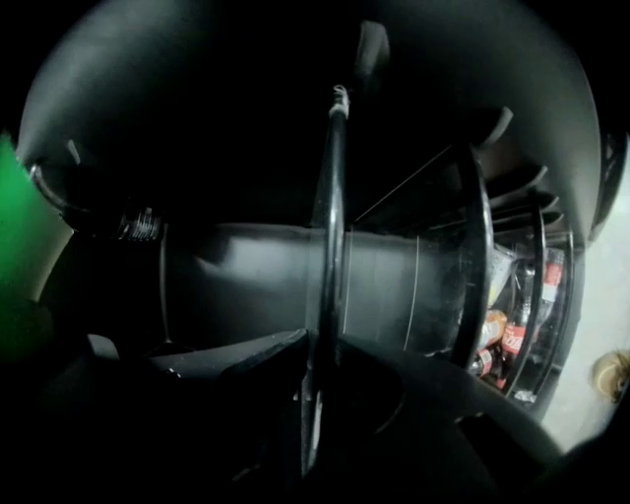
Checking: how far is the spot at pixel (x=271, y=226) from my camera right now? 0.259m.
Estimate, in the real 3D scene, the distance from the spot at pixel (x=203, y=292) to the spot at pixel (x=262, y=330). 0.136m.
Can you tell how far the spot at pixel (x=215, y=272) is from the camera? 0.247m.
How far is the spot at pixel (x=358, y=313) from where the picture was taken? 0.263m.
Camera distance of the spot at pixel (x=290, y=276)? 0.255m.
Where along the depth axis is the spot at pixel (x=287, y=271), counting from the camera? 0.254m.
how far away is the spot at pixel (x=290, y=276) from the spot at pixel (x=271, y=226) 0.095m.
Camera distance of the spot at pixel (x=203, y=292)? 0.244m.
